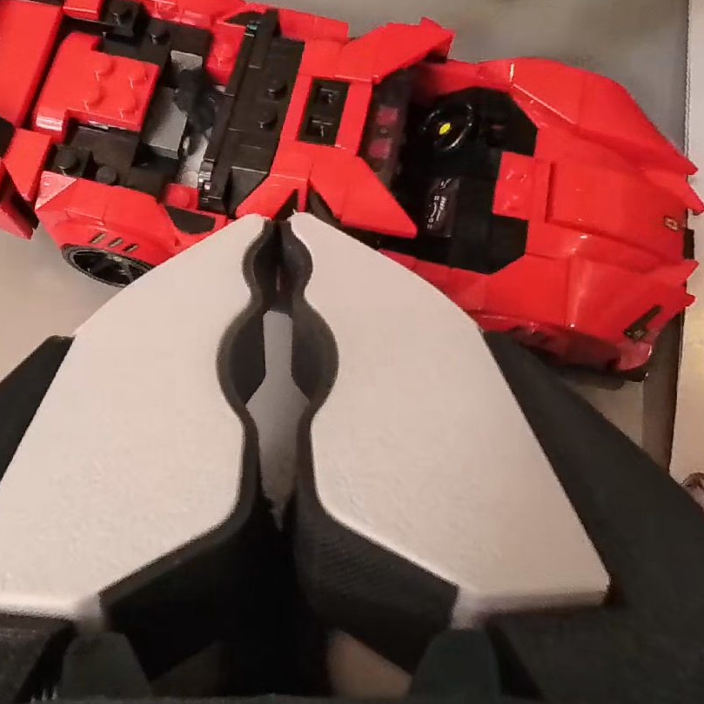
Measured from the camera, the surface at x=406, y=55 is 5.7 inches away.
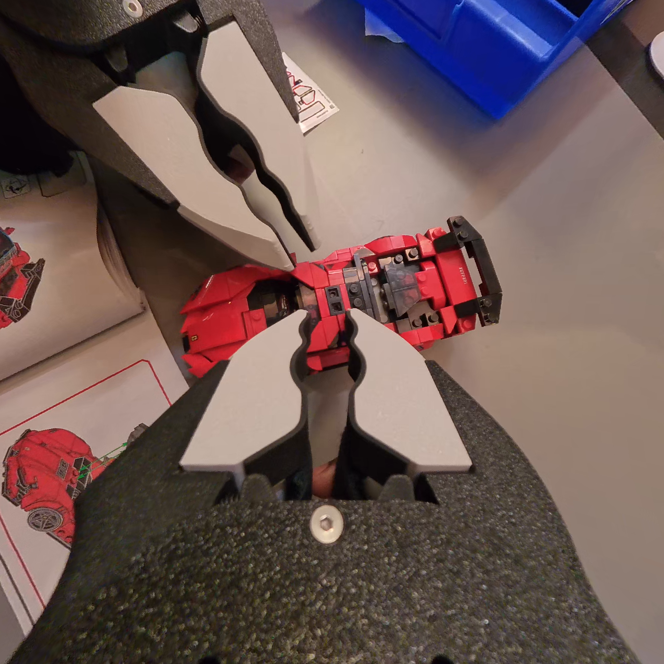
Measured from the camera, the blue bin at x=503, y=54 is 6.6 inches away.
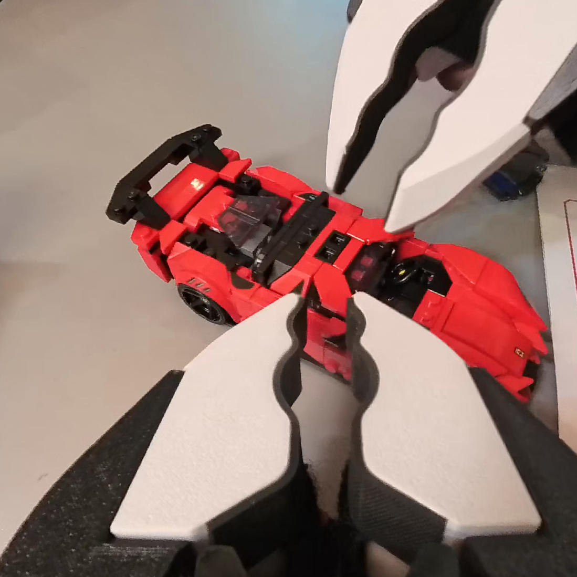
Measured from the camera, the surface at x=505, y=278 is 6.4 inches away.
